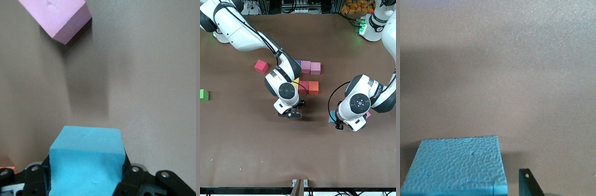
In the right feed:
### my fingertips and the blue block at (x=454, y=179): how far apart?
Approx. 4.6 cm

